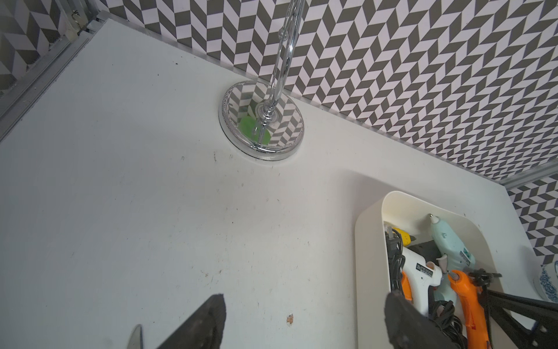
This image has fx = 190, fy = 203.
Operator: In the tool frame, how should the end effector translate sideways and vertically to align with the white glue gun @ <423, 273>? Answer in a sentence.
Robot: To center the white glue gun @ <423, 273> on the tool axis, the gripper moves 20.2 cm to the right and 16.0 cm down.
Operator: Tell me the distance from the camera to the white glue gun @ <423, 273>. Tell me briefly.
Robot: About 29.4 cm from the camera.
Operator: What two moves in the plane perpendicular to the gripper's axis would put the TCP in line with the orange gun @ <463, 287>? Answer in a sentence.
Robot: The alignment correction needed for the orange gun @ <463, 287> in the tool frame is 26.2 cm to the right and 17.7 cm down.
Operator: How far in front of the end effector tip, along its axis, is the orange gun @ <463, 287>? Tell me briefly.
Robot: Estimated 13.1 cm.
